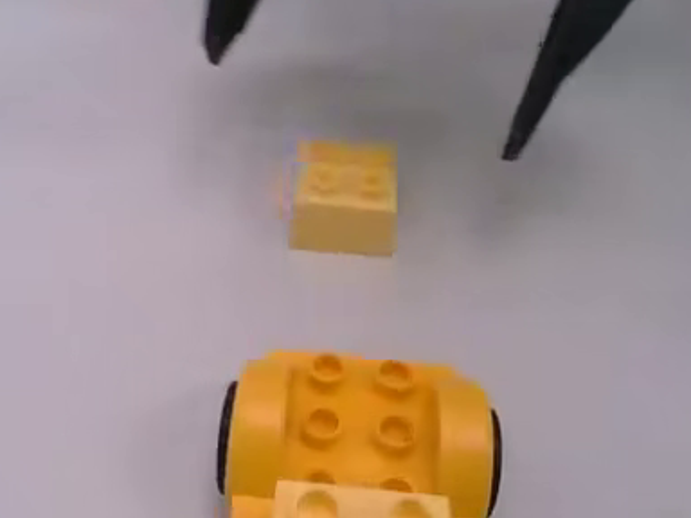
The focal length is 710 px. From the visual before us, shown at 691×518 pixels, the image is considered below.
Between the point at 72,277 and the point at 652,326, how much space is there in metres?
0.179

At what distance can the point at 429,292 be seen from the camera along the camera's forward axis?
22.3 centimetres

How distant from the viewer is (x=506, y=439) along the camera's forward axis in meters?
0.184

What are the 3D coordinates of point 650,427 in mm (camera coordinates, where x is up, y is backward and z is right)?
(-45, -191, 82)

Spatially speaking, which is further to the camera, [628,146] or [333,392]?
[628,146]

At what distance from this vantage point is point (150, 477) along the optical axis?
6.51 inches

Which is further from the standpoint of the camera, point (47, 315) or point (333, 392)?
point (47, 315)

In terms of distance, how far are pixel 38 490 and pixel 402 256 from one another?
0.429ft

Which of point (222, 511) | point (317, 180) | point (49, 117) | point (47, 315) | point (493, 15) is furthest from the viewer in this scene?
point (493, 15)

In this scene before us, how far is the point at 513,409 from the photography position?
19.1 centimetres

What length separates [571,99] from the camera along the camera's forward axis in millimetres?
321

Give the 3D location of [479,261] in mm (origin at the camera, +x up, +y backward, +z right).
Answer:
(-1, -235, 44)

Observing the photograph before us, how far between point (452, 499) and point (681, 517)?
67 mm

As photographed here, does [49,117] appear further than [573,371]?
Yes

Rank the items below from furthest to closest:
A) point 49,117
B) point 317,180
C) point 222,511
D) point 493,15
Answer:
1. point 493,15
2. point 49,117
3. point 317,180
4. point 222,511

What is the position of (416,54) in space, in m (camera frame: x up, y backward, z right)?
(0.096, -0.343, 0.033)

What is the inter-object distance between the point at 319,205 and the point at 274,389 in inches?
3.26

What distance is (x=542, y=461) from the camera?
180 mm

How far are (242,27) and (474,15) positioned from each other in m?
0.192

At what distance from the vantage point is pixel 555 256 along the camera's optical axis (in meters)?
0.241

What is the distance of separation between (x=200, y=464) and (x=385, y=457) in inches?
1.93

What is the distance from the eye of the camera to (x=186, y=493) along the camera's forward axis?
16.3 centimetres

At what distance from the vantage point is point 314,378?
0.162m
